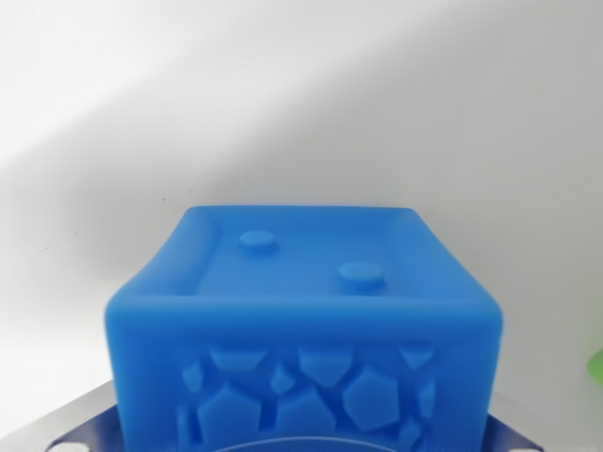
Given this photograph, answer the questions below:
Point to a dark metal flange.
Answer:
(80, 424)

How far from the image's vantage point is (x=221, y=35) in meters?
0.101

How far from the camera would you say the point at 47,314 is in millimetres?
121

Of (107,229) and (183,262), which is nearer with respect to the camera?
(183,262)

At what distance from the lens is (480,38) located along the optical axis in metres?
0.101

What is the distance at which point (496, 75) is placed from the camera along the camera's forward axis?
0.103 meters

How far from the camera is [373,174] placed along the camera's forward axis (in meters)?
0.110

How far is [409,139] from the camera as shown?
10.7 cm

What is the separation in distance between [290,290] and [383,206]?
4.4 cm

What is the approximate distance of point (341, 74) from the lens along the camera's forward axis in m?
0.103

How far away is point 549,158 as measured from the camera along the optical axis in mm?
108

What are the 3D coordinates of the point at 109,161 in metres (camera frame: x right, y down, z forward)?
(-0.046, -0.015, 0.109)

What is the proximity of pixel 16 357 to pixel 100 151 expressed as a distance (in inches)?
2.40

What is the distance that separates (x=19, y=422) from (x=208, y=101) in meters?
0.103

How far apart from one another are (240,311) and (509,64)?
78mm

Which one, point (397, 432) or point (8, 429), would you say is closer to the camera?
point (397, 432)

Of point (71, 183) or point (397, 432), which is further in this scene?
point (71, 183)

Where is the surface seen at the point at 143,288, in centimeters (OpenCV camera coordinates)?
(-2.5, 0.9, 7.2)
